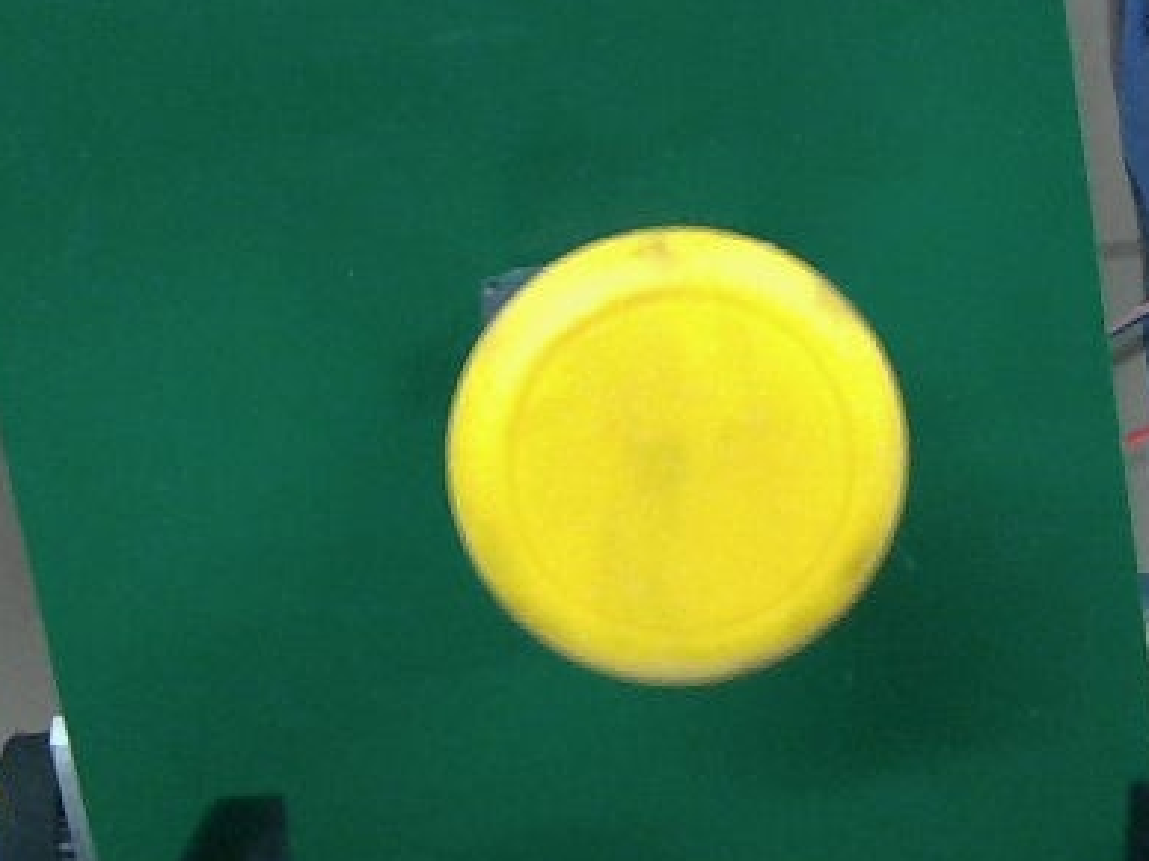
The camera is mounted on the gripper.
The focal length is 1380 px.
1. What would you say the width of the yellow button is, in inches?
My estimate is 2.0 in.
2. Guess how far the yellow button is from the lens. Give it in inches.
Its depth is about 5.7 in.
